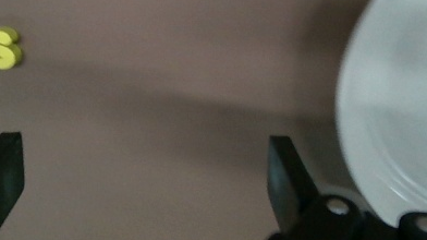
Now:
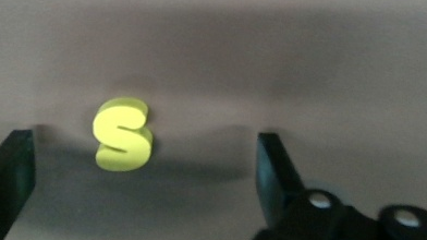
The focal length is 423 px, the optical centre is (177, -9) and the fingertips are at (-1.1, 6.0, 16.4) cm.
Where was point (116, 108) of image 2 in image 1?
out of view
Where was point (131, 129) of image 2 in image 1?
[3, 45]
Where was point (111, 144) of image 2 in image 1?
out of view
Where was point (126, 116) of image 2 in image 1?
[0, 37]
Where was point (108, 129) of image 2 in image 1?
out of view
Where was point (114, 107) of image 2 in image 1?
out of view
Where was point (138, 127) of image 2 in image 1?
[8, 43]
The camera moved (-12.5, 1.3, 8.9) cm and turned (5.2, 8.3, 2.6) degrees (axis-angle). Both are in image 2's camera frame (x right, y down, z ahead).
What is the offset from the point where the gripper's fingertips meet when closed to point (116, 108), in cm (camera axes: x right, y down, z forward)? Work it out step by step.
Same point in image 1: out of view, so can't triangulate
Depth by eye ≈ 14.6 cm
Right of the camera = (x - centre x) × depth / focal length = (116 - 177) × 14.6 / 423 = -2.1 cm
Down from the camera = (y - centre y) × depth / focal length = (108 - (-9)) × 14.6 / 423 = 4.0 cm
From the fingertips = (right, down, depth) - fingertips = (-2.1, 4.0, 14.6) - (-1.1, 6.0, 16.4) = (-1.0, -2.0, -1.8) cm
Would the fingertips close on that exact spot? no
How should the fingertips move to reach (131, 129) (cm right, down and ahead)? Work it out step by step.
Same point in image 1: (3, 45)
Lens distortion: small
With the camera's turn undone = (3, 45) rotated by (-5.2, -8.3, -2.6) degrees = (-74, 100)
Disparity in x = -74 - 131 = -205 px
Pixels from centre = -74 - 177 = -251 px
Depth = (focal length × move right - pixels from centre × move ahead) / disparity = (423 × (-12.5) - (-251) × 8.9) / (-205) = (-5287.5 - (-2233.9)) / (-205) = -3053.6 / (-205) = 14.9 cm
Right of the camera = (x - centre x) × depth / focal length = (131 - 177) × 14.9 / 423 = -1.6 cm
Down from the camera = (y - centre y) × depth / focal length = (129 - (-9)) × 14.9 / 423 = 4.9 cm
From the fingertips = (right, down, depth) - fingertips = (-1.6, 4.9, 14.9) - (-1.1, 6.0, 16.4) = (-0.5, -1.1, -1.5) cm
Would the fingertips close on that exact spot? maybe
